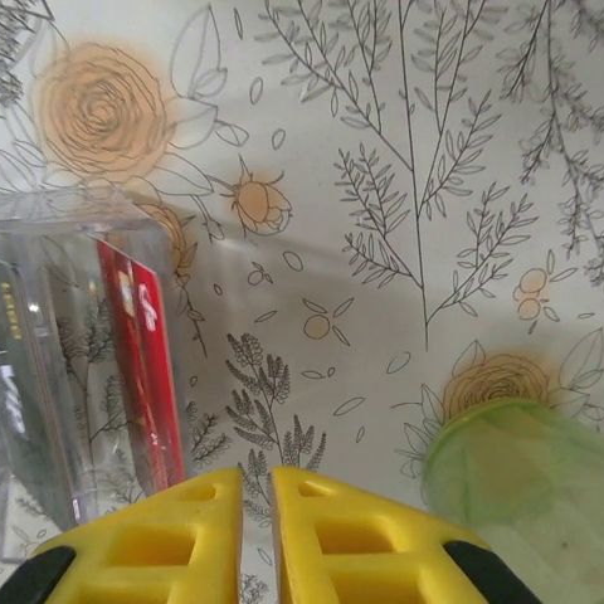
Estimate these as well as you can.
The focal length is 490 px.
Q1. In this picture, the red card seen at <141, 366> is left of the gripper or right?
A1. Left.

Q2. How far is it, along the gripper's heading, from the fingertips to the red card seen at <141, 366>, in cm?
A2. 6.1cm.

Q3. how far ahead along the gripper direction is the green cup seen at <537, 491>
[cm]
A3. 3.4cm.

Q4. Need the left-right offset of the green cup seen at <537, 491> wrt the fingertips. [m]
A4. Right by 0.082m.

